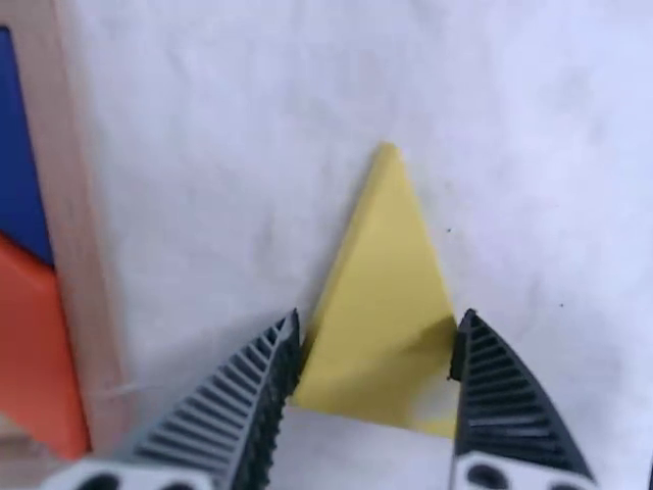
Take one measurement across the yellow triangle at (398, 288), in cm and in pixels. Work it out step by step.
True size ≈ 5.9 cm
Edges: (373, 420), (416, 200)
Size in the image = √((416 − 373)² + (420 − 200)²) = 224 px
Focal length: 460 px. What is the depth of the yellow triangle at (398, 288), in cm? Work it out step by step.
Depth = focal length × true size ÷ size in the image = 460 × 5.9 ÷ 224 = 12.1 cm
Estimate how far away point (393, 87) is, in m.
0.102
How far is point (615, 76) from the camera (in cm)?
10.4
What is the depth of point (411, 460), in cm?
13.6
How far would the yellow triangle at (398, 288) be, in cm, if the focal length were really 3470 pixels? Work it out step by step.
Depth = focal length × true size ÷ size in the image = 3470 × 5.9 ÷ 224 = 91.4 cm
